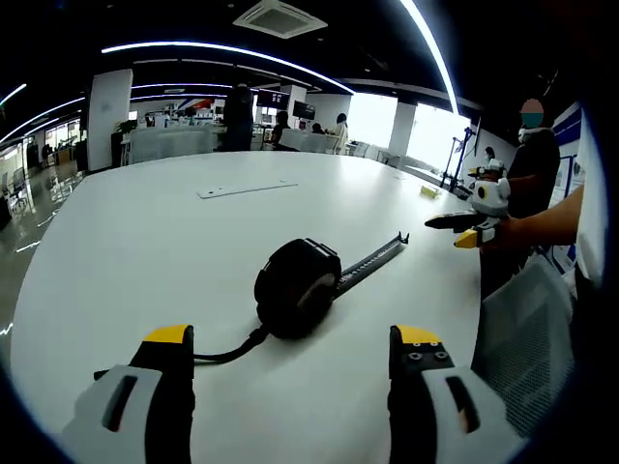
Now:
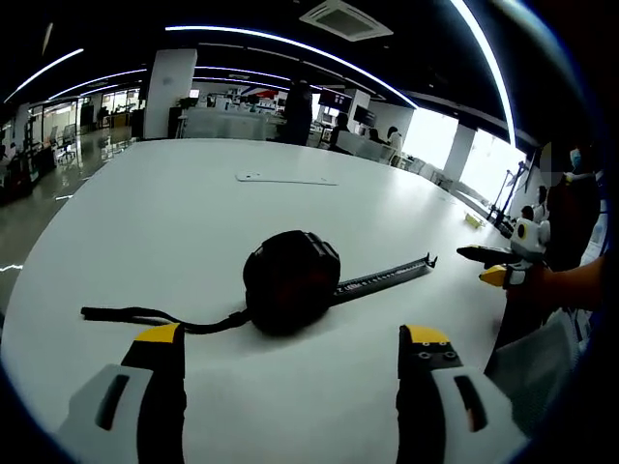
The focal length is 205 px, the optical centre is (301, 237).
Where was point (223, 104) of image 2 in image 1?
[163, 122]
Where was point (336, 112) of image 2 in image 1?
[274, 111]
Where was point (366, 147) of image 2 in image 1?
[309, 140]
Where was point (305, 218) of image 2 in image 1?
[278, 224]
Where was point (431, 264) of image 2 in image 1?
[405, 241]
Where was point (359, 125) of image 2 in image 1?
[298, 120]
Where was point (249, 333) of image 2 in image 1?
[270, 346]
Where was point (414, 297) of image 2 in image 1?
[399, 274]
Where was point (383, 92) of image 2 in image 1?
[319, 83]
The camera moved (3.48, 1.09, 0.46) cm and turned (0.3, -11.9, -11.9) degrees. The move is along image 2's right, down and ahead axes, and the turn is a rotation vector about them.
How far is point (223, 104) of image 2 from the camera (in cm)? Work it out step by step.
Match in image 1: (163, 122)
Lens distortion: too large to triangulate
Estimated depth ≈ 397.4 cm
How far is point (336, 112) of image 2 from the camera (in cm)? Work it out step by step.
Match in image 1: (274, 111)
Lens distortion: too large to triangulate
Estimated depth ≈ 329.6 cm
